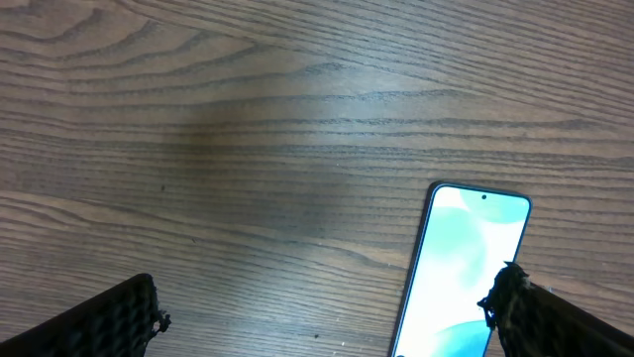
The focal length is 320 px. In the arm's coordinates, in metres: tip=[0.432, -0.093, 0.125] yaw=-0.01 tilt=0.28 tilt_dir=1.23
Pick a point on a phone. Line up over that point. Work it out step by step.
Phone: pixel (474, 221)
Where the gripper would land: (298, 191)
Offset right in the picture ≈ 0.125 m
Offset up in the picture ≈ -0.021 m
Picture right, in the arm's axes = (cos(yaw), sin(yaw)) = (cos(-0.01), sin(-0.01)) = (1.000, -0.010)
Picture up, in the arm's axes = (-sin(yaw), cos(yaw)) = (0.010, 1.000)
Move = offset right * picture right + offset up * picture up = 0.125 * (1.000, -0.010) + (-0.021) * (0.010, 1.000) = (0.125, -0.022) m
New position = tip + move = (0.432, -0.093) + (0.125, -0.022) = (0.557, -0.115) m
Distance to move = sqrt(0.125^2 + (-0.022)^2) = 0.127 m
Lined up before moving (within 0.02 m)? 0.127 >= 0.02, so no
